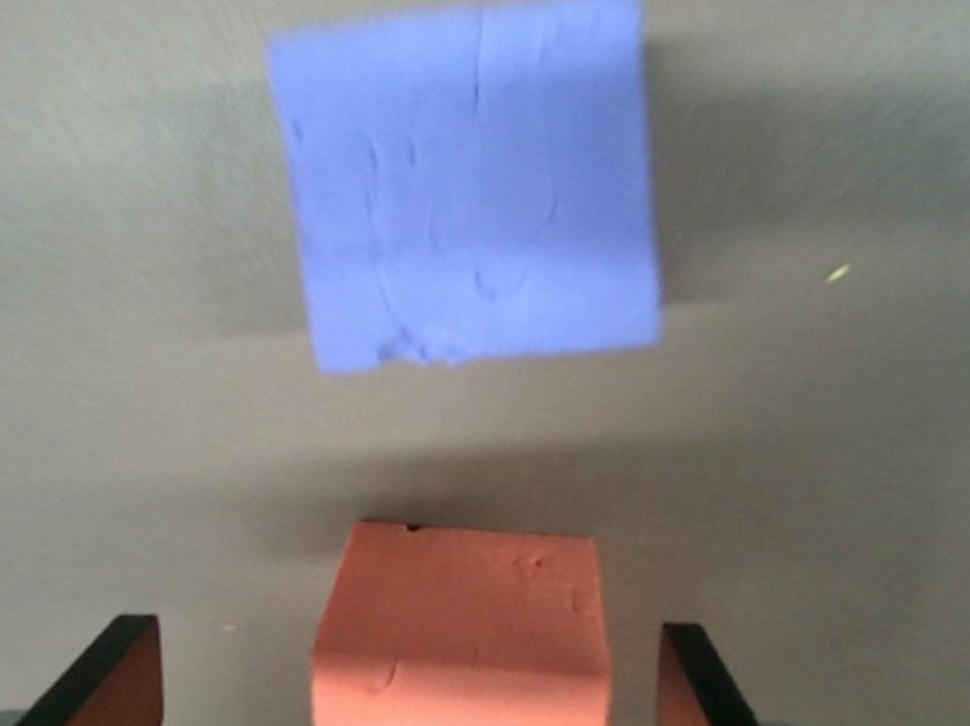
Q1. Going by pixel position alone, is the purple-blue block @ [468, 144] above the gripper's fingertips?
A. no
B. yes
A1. B. yes

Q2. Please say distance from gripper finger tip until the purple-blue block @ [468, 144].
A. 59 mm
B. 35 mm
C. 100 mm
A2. C. 100 mm

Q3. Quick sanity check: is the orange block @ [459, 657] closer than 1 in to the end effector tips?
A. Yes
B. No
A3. A. Yes

